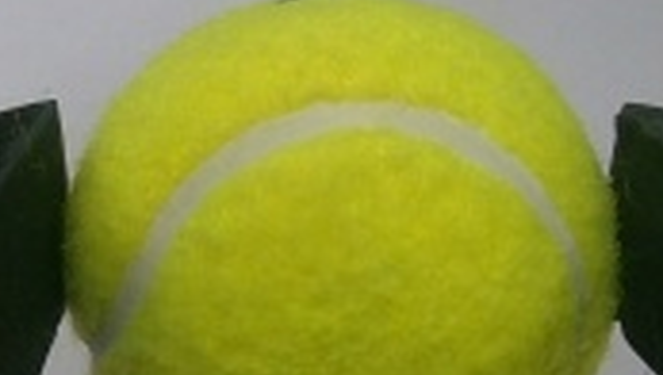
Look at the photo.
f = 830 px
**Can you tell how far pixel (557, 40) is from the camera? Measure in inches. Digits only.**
12.5

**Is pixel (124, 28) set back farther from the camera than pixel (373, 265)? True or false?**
true

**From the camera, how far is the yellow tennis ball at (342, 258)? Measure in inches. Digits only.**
2.8

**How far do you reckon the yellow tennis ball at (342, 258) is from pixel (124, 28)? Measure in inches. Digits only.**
10.8

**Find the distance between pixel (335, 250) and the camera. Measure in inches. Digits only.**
2.8

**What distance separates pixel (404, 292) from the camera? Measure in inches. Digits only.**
2.8

